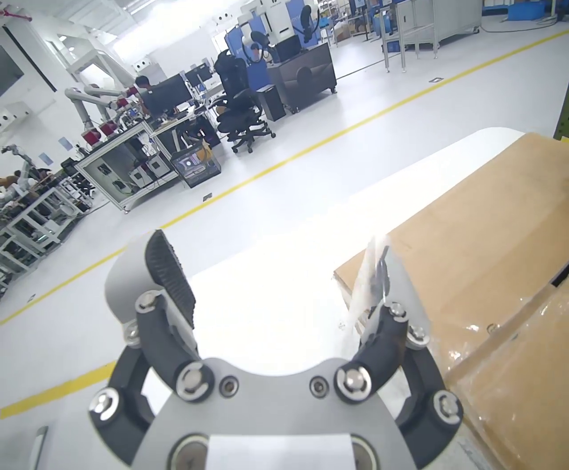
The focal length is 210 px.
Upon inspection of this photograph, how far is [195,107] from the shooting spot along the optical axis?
10.488ft

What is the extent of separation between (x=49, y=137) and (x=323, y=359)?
6.448 m

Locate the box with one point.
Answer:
[488,223]

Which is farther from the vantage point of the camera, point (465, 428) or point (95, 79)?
point (95, 79)

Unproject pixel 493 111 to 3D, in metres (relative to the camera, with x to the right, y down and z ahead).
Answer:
(1.715, -0.995, 1.512)

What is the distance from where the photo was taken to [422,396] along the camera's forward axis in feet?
0.228

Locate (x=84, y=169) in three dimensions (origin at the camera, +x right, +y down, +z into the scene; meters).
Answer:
(-2.679, -0.954, 2.803)

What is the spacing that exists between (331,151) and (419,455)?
2.214 m

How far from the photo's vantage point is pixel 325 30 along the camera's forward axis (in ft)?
16.788

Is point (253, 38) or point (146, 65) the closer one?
point (253, 38)

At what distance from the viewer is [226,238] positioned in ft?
5.594

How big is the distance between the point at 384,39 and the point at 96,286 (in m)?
4.816

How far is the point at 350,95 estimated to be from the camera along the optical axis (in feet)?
9.616

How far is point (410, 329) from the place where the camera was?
0.276 feet

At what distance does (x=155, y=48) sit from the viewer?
477.7cm

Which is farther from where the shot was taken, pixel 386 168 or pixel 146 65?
pixel 146 65

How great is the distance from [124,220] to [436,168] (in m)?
3.604

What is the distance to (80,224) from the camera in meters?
3.854
